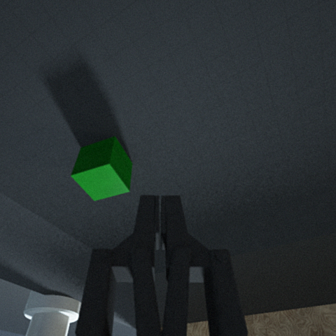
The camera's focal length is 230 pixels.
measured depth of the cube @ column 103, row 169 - 14 centimeters
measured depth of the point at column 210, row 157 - 17 centimeters
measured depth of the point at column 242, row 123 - 15 centimeters
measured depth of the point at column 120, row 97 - 13 centimeters
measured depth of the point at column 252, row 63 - 12 centimeters
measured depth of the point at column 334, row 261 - 30 centimeters
